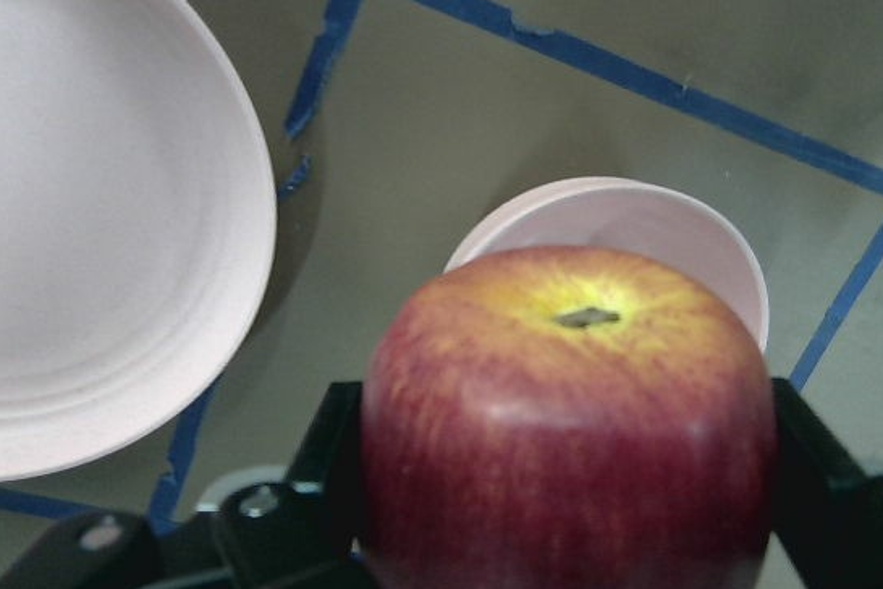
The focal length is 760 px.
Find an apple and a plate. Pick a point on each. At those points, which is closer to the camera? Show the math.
Apple: at (568, 403), depth ~ 11.4 cm
Plate: at (122, 185), depth ~ 25.2 cm
Depths: 11.4 < 25.2
Closer: apple
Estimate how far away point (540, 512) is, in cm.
10.8
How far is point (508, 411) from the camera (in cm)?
11.4
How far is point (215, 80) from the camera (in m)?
0.23
